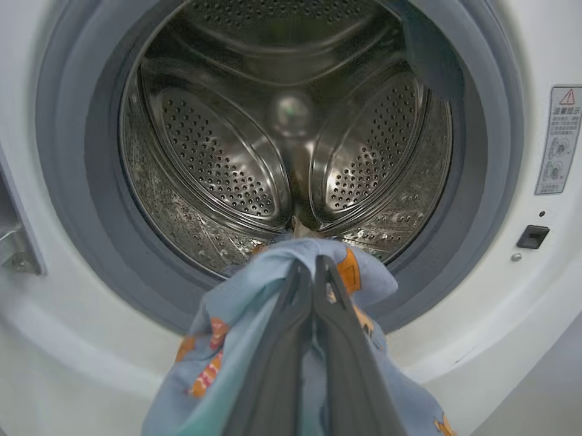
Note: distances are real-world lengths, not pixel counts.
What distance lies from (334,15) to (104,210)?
38.5cm

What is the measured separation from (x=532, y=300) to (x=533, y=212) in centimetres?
9.2

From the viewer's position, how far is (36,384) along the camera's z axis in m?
0.276

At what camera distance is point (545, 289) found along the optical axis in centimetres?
24.7

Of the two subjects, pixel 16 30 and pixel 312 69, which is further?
pixel 312 69

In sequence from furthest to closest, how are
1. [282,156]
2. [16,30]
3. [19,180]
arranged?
[282,156]
[19,180]
[16,30]

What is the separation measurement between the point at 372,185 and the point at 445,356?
359 mm

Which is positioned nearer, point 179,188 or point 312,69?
point 312,69

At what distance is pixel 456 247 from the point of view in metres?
0.242

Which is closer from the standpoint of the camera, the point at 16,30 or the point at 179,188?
the point at 16,30

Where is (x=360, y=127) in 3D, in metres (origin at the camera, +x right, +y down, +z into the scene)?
(0.120, -0.158, 0.510)

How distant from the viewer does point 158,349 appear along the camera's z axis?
0.289 metres

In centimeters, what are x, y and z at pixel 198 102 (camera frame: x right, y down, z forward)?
(-15.3, -19.2, 50.3)

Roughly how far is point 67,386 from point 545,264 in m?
0.442

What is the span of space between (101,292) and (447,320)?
312 millimetres

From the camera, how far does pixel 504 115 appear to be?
0.585 feet

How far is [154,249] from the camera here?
0.296 meters

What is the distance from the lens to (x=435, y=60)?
0.606 ft

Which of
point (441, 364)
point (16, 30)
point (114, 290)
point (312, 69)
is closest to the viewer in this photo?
point (16, 30)

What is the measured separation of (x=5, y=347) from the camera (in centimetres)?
25.2

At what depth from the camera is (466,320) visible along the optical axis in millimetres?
285

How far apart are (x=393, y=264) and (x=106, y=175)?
281 mm

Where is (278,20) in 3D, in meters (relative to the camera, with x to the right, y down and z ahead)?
(-0.018, -0.279, 0.412)
